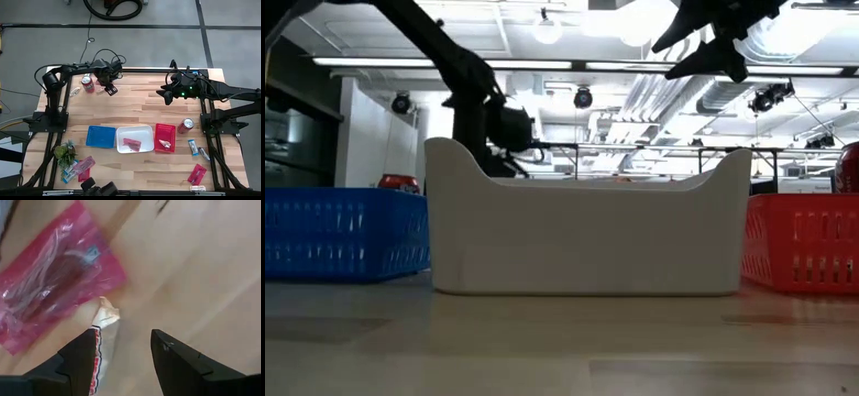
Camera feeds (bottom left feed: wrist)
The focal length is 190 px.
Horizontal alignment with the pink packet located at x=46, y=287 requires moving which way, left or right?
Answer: left
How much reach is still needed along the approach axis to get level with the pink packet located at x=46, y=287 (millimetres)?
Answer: 25
